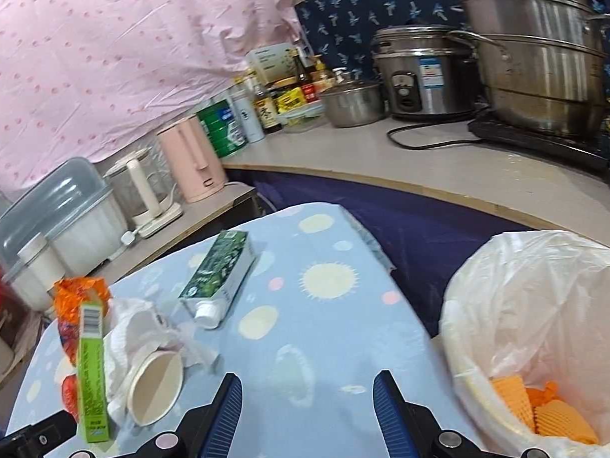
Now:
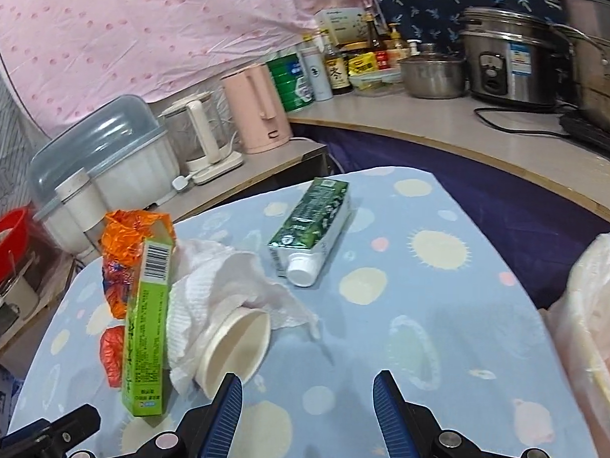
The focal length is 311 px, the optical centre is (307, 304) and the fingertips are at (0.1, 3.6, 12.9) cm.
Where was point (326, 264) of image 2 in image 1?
[231, 307]
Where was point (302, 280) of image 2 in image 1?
[208, 323]
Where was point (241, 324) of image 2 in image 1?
[156, 364]
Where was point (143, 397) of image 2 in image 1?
[92, 427]
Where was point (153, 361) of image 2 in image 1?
[97, 398]
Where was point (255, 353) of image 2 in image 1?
[175, 387]
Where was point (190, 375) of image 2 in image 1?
[122, 407]
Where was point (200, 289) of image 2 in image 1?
[119, 340]
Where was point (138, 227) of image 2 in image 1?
[80, 292]
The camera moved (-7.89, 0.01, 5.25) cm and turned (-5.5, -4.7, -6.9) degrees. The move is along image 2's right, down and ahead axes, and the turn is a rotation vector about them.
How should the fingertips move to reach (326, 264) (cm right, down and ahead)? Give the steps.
Match in image 1: (231, 307)
Lens distortion: small
Without the rotation = (231, 307) rotated by (5.5, 4.7, 6.9) degrees = (259, 270)
Parallax in x = 259 − 326 = -67 px
Pixels from centre = 259 − 307 = -48 px
Depth = (focal length × move right − pixels from centre × move ahead) ÷ parallax = (311 × (-7.89) − (-48) × 5.25) ÷ (-67) = (-2453.79 − (-252)) ÷ (-67) = -2201.79 ÷ (-67) = 32.9 cm
Right of the camera = (x − centre x) × depth ÷ focal length = (326 − 307) × 32.9 ÷ 311 = 2.0 cm
Down from the camera = (y − centre y) × depth ÷ focal length = (264 − 304) × 32.9 ÷ 311 = -4.2 cm
From the fingertips = (right, down, depth) − fingertips = (2.0, -4.2, 32.9) − (0.1, 3.6, 12.9) = (1.9, -7.8, 20.0) cm
Between the fingers? no
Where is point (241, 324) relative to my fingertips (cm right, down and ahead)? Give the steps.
Match in image 1: (156, 364)
Lens distortion: too large to triangulate
Depth by eye ≈ 23.6 cm
Right of the camera = (x − centre x) × depth ÷ focal length = (241 − 307) × 23.6 ÷ 311 = -5.0 cm
Down from the camera = (y − centre y) × depth ÷ focal length = (324 − 304) × 23.6 ÷ 311 = 1.5 cm
From the fingertips = (right, down, depth) − fingertips = (-5.0, 1.5, 23.6) − (0.1, 3.6, 12.9) = (-5.1, -2.1, 10.7) cm
Between the fingers? no
